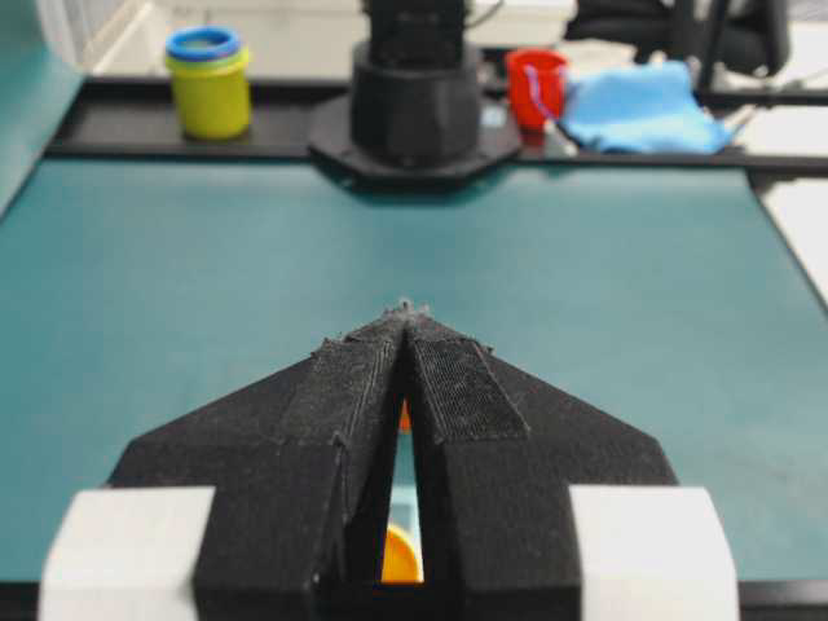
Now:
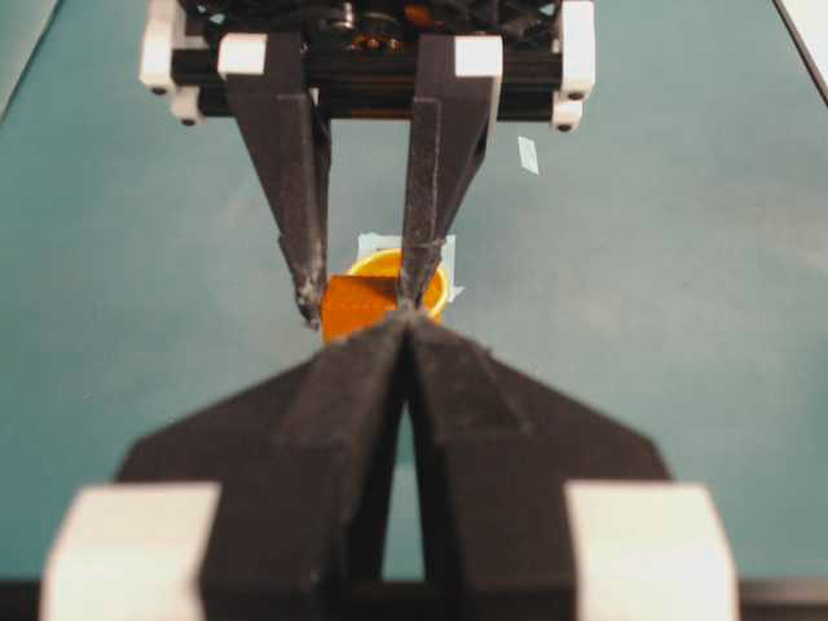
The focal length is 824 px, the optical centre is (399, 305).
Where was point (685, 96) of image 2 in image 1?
[703, 318]
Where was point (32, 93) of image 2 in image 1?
out of view
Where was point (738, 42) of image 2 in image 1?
[754, 259]
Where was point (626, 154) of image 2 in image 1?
[644, 385]
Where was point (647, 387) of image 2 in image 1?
out of view
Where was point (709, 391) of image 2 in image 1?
out of view
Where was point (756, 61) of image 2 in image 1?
[777, 281]
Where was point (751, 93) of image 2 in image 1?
[777, 317]
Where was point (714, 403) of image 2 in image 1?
out of view
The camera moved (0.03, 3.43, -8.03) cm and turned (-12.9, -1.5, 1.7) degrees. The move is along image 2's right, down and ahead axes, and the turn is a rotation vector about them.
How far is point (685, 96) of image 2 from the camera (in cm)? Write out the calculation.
In image 1: (703, 318)
Lens distortion: small
Corrected for the turn = (703, 318) rotated by (12.9, 1.5, -1.7) degrees = (733, 119)
Shift in x = 733 - 685 = 48 px
Pixels from centre = 733 - 399 = 334 px
Depth = (focal length * move right - pixels from centre * move ahead) / shift = (824 * 0.03 - 334 * (-8.03)) / 48 = (24.72 - (-2682.02)) / 48 = 2706.74 / 48 = 56.4 cm
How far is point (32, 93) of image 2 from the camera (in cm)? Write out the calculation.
In image 1: out of view, so can't triangulate
Depth by eye: about 58.0 cm
